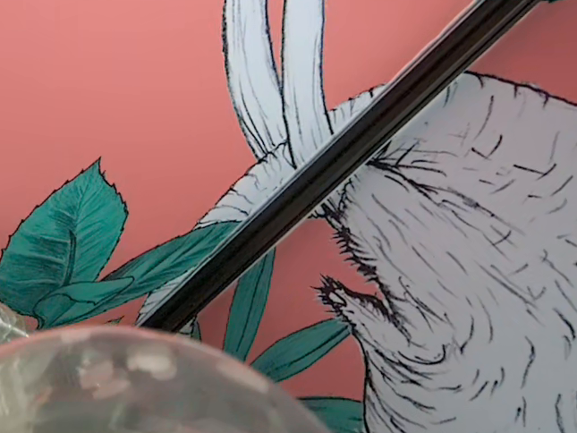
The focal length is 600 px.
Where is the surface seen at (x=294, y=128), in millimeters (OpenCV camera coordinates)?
(3, -96, 736)

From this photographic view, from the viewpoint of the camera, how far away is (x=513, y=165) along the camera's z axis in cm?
75.4

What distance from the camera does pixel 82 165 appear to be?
0.550m

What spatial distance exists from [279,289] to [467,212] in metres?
0.225

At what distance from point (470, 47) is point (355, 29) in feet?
0.523

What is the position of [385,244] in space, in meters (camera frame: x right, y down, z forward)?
(0.098, 0.025, 0.787)

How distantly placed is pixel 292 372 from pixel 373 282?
0.139 m

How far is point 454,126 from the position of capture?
2.567 ft

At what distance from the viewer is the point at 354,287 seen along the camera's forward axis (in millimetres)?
789

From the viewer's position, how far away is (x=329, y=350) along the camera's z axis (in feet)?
2.582

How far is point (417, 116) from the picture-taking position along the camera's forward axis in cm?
80.1

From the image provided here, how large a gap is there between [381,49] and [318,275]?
0.262 meters

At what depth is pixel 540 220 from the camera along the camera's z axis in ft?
2.413

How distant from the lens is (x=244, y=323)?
0.832 meters

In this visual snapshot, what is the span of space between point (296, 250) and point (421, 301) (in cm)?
14.7

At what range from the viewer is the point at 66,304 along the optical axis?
705mm

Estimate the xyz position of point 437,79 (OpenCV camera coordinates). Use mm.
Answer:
(158, -152, 778)

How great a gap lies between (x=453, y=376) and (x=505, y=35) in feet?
1.150
